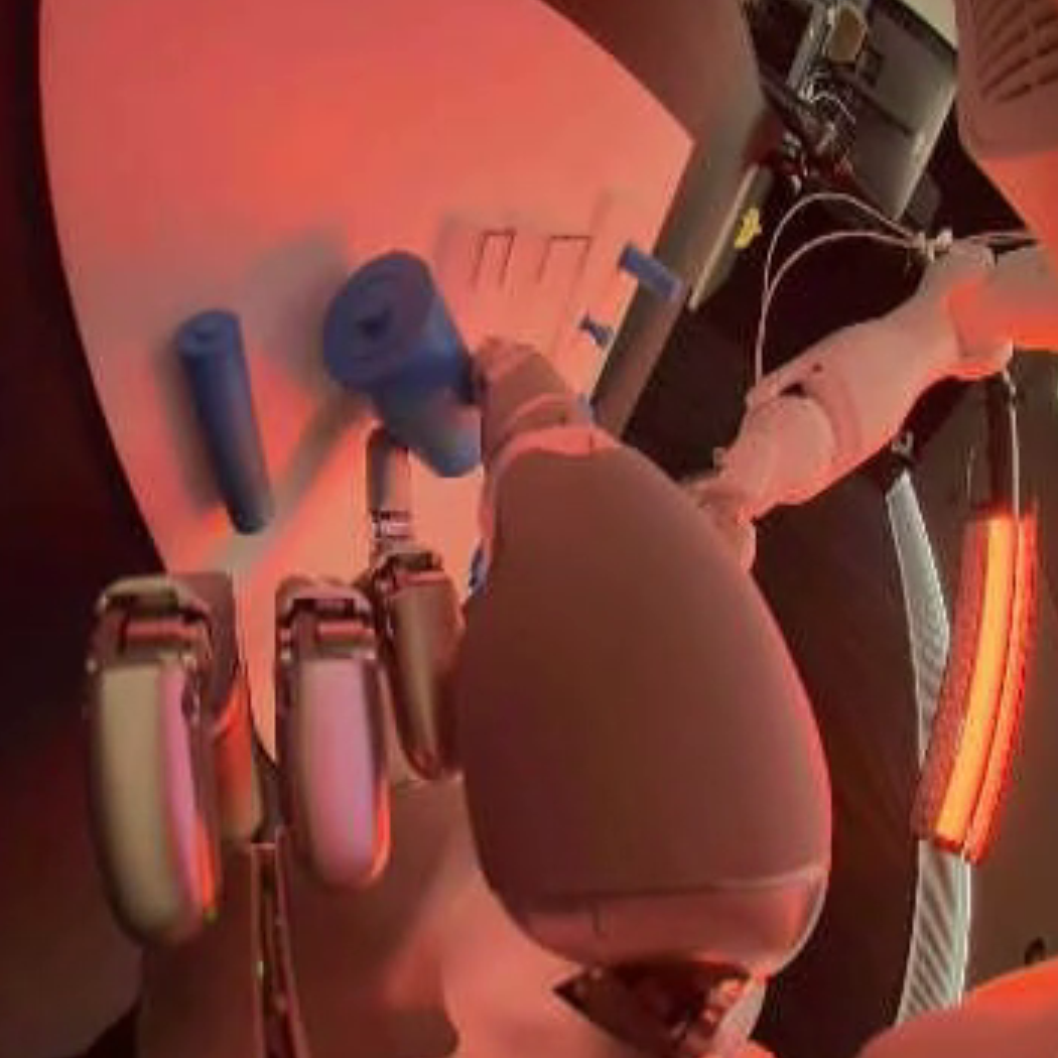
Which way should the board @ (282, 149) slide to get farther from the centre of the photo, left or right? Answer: left
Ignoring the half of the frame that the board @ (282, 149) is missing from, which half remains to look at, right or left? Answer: left
